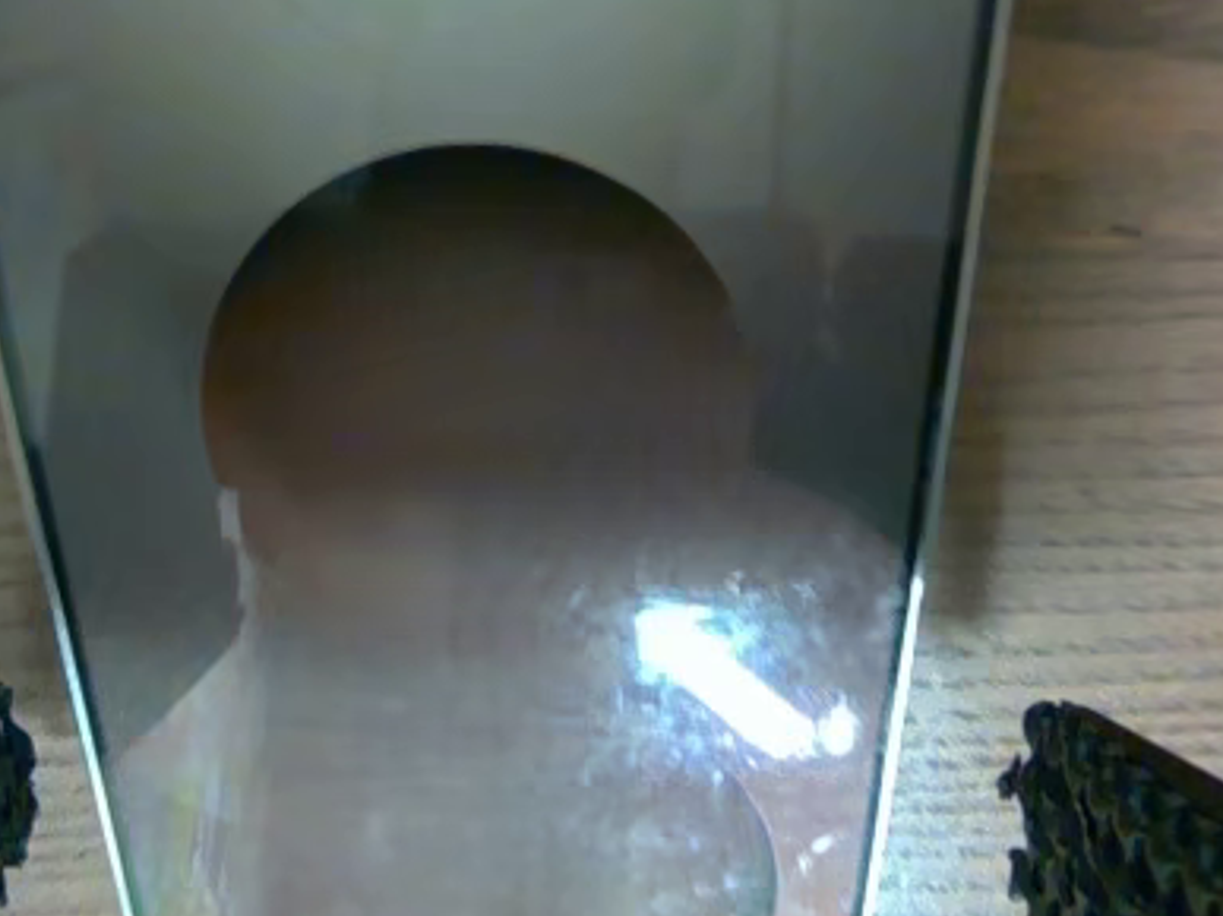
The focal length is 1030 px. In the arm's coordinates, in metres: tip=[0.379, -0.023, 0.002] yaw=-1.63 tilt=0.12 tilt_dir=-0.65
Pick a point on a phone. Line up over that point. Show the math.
Phone: pixel (466, 121)
Spot straight below the gripper: (529, 728)
Gap right in the image ≈ -0.004 m
Gap up in the image ≈ 0.057 m
Image right, in the arm's axes = (cos(yaw), sin(yaw)) = (cos(-1.63), sin(-1.63)) = (-0.059, -0.998)
Image up, in the arm's axes = (-sin(yaw), cos(yaw)) = (0.998, -0.059)
Move = gap right × image right + gap up × image up = -0.004 × (-0.059, -0.998) + 0.057 × (0.998, -0.059) = (0.057, 0.001) m
Goal = tip + move = (0.379, -0.023) + (0.057, 0.001) = (0.436, -0.022) m
Distance to move = √(0.057² + 0.001²) = 0.057 m
Lined up before moving (within 0.02 m)? 0.057 ≥ 0.02, so no
